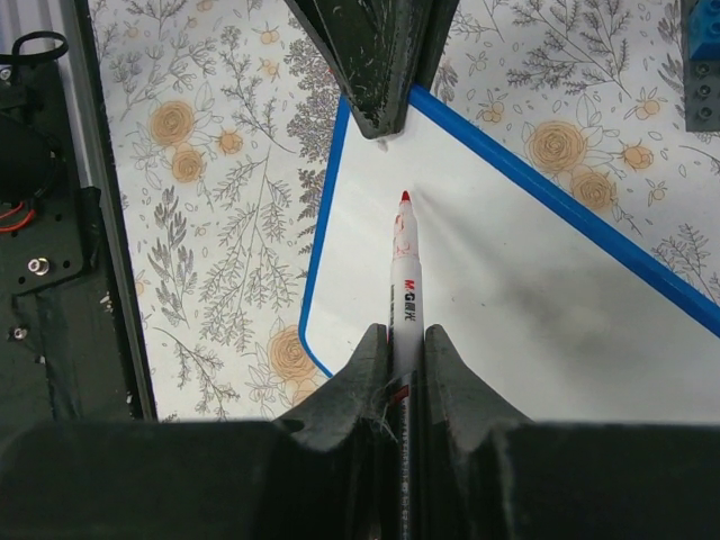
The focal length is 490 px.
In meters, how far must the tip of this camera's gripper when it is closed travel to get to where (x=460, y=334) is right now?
0.049

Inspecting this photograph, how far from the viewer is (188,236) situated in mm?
392

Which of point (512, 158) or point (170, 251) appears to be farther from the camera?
point (170, 251)

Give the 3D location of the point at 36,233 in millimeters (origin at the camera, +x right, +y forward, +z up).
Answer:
(-257, 414, 29)

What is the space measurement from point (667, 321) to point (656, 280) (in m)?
0.014

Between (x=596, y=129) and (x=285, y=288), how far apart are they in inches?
9.91

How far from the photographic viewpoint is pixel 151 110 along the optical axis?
16.55 inches

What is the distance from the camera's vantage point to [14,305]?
41.3 centimetres

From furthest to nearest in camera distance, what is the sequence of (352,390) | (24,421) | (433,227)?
(24,421) > (433,227) > (352,390)

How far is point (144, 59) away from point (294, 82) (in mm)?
139

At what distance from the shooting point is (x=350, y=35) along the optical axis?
0.155m

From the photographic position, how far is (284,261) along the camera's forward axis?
14.56 inches

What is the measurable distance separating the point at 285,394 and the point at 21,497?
1.081 ft

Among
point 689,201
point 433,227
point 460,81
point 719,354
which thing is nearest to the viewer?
point 719,354

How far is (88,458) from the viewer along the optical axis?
0.034 meters

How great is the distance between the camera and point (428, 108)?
0.160 meters

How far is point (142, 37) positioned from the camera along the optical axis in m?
0.435

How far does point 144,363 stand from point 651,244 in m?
0.377

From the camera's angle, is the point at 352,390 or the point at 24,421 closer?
the point at 352,390

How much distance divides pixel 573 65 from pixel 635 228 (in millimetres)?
129

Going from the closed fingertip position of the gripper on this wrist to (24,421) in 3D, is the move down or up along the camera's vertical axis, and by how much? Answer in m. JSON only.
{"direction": "down", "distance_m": 0.095}

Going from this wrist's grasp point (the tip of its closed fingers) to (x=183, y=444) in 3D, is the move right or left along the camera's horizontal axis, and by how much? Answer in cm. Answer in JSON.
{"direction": "left", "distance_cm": 2.6}

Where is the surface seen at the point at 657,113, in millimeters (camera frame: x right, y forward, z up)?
(209, 321, 111)

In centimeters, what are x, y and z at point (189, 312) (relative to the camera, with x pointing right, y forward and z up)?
(-12.7, 38.1, -3.2)

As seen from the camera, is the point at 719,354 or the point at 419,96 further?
the point at 419,96

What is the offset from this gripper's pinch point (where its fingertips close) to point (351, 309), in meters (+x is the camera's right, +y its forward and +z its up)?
(-0.018, 0.109, -0.001)

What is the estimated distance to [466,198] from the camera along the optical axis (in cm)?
16.7
